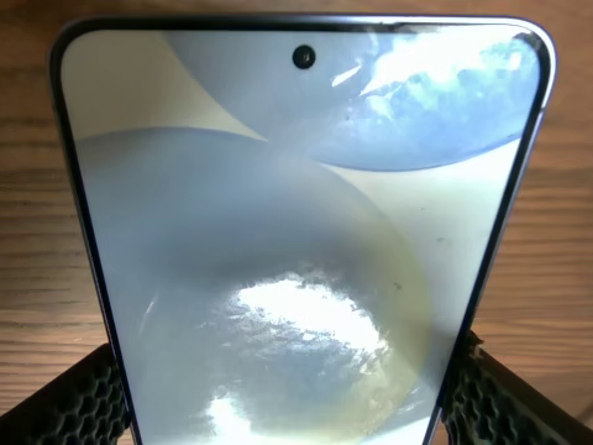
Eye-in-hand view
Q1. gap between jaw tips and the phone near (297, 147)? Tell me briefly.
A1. The phone near (297, 147) lies roughly 2.2 inches from the fingertips.

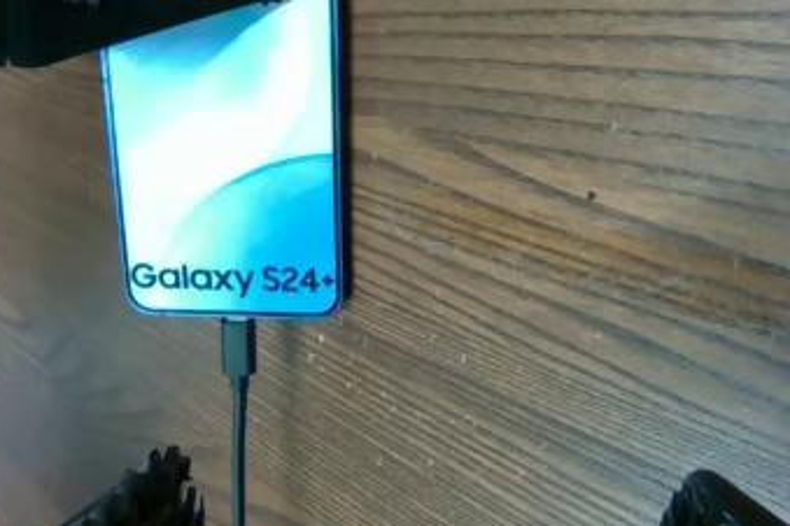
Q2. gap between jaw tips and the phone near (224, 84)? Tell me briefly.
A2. The phone near (224, 84) lies roughly 7.2 inches from the fingertips.

